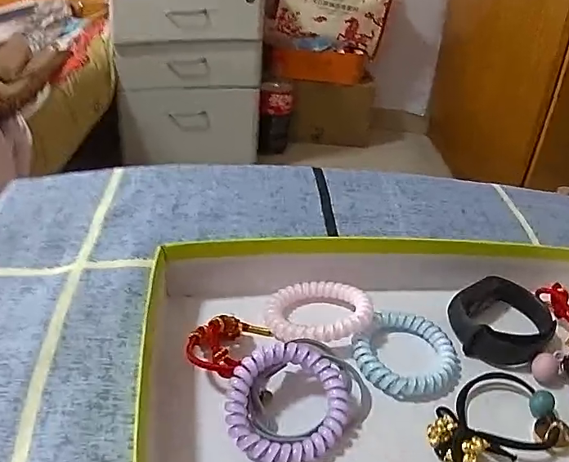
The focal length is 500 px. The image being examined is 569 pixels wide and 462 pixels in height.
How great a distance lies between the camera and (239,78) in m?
1.303

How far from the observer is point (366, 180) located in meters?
0.390

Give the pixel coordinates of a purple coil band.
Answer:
(290, 404)

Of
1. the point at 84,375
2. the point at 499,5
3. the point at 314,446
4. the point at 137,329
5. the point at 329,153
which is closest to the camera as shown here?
the point at 314,446

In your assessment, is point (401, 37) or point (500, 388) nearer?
point (500, 388)

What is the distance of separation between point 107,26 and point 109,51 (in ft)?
0.445

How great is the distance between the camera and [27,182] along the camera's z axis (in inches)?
14.71

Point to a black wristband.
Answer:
(500,331)

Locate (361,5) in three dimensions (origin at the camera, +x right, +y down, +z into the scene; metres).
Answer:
(0.229, -0.729, 1.470)

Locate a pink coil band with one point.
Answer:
(318, 309)

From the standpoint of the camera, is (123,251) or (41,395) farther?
(123,251)

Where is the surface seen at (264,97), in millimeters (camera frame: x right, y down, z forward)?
(-60, -405, 1477)

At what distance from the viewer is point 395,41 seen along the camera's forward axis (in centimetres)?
169.4

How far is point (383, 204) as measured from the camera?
0.362 m

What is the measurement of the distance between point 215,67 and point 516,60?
75.1 cm

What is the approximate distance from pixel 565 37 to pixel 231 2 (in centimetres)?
76.4

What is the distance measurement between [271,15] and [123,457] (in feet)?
5.006

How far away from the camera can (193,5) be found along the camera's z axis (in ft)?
3.807

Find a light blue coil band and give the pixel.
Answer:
(405,353)

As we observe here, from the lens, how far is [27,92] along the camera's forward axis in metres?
0.912

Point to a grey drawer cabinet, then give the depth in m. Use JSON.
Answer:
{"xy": [187, 66], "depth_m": 1.263}

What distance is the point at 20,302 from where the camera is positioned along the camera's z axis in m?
0.261
